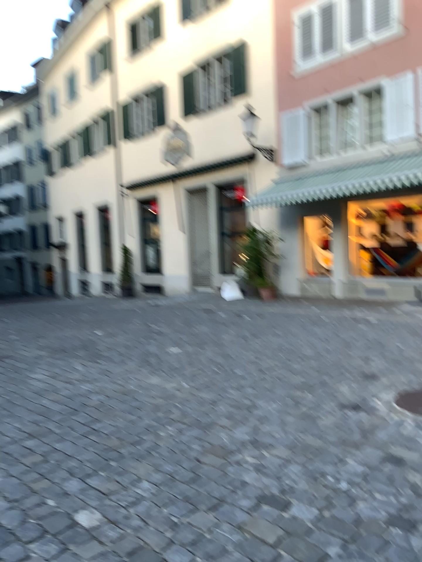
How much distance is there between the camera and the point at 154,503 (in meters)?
2.36

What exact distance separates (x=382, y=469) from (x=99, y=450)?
1730mm

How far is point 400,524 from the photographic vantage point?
85.1 inches

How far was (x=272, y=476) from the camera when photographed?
2.62 metres

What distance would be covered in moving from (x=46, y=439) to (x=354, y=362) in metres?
3.18

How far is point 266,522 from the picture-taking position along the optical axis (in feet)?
7.15

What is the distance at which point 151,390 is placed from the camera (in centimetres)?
427

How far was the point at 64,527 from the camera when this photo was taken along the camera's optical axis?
2.18 meters

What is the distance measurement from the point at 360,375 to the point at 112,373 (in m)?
2.50

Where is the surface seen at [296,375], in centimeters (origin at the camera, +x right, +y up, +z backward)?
(86, -100, -462)

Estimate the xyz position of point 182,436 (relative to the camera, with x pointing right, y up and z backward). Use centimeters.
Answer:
(-19, -111, -319)

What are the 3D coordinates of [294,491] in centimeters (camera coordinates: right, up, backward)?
(44, -114, -245)

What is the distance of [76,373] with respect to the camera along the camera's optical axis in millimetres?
4887

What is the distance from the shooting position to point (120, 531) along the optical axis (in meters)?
2.14

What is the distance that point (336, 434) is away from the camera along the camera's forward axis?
3.20 m
